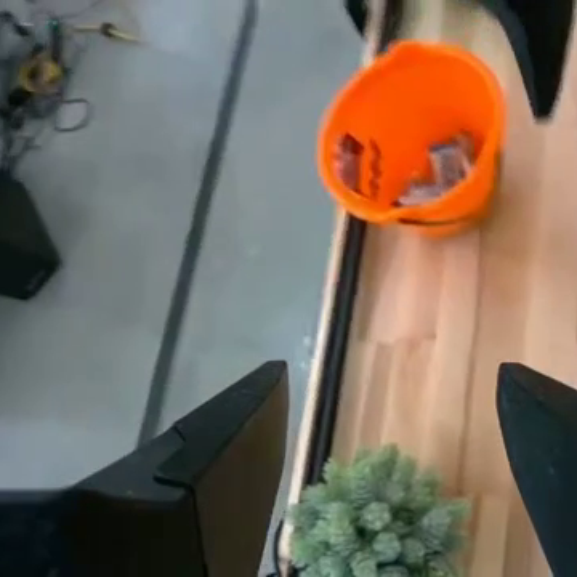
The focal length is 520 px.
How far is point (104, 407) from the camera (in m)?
1.90
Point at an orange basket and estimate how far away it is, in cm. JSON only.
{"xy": [423, 96], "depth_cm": 51.2}
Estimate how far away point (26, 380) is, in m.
2.14
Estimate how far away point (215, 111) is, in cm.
202.4
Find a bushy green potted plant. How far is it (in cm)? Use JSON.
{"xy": [377, 521], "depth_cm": 37.8}
